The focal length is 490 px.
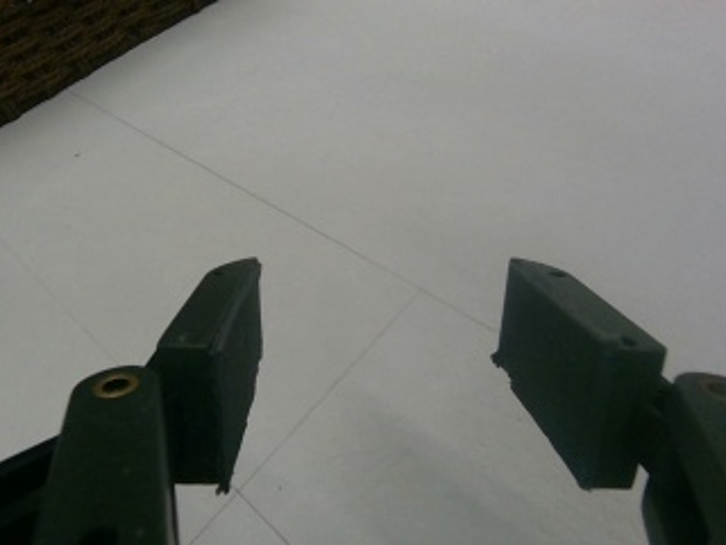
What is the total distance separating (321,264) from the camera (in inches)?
7.78

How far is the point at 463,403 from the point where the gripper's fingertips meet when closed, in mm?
62

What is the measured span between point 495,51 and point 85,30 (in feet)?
0.846

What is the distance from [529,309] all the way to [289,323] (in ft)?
0.352

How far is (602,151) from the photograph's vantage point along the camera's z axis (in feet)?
0.718

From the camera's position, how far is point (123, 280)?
0.204 m

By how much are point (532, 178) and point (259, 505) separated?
0.165 m

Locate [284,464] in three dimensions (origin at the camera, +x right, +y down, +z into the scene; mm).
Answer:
(-24, 58, 149)

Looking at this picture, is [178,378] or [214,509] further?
[214,509]

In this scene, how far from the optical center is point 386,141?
24.1 cm

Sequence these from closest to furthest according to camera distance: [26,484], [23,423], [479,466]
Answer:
[26,484] < [479,466] < [23,423]

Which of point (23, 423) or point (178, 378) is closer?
point (178, 378)

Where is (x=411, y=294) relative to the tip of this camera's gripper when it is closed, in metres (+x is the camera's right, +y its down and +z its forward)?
(0.015, 0.002, 0.071)

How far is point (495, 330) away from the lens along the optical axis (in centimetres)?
17.0

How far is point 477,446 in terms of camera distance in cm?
14.7

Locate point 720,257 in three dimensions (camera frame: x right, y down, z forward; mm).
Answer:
(125, -5, 178)

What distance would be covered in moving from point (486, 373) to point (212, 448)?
107 millimetres

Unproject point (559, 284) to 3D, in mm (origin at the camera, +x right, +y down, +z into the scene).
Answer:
(35, 2, 90)

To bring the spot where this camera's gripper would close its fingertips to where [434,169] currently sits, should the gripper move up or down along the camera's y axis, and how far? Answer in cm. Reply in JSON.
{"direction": "up", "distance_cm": 5.3}

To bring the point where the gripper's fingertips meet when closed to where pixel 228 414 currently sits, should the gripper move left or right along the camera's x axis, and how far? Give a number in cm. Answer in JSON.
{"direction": "left", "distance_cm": 2.4}

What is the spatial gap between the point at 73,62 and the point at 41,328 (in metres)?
0.205

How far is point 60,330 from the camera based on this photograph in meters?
0.192

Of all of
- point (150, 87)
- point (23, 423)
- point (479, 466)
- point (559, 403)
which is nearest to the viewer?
point (559, 403)

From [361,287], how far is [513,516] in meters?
0.090

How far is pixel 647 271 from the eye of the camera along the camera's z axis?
17.8 centimetres

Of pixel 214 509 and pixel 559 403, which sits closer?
pixel 559 403

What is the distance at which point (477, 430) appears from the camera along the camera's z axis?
149 millimetres
